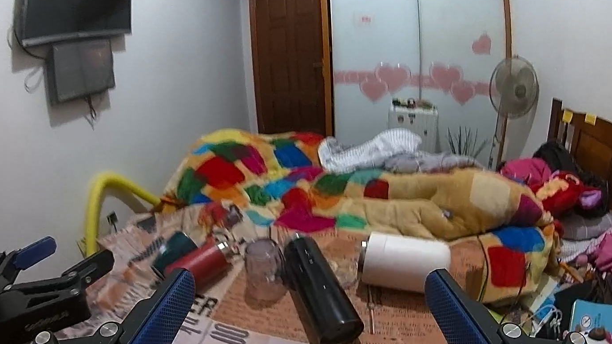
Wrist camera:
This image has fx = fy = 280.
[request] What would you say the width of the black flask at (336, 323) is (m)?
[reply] 0.056 metres
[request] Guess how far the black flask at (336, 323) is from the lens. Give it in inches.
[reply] 12.1 inches
